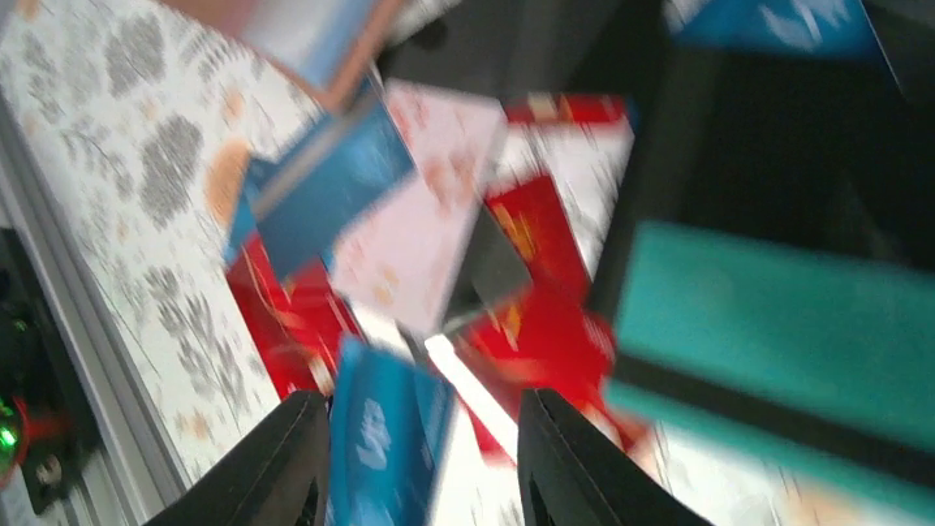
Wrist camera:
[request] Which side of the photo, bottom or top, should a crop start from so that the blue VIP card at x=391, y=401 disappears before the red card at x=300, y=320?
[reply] bottom
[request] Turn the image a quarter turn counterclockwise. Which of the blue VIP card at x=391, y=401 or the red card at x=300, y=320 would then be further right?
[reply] the blue VIP card
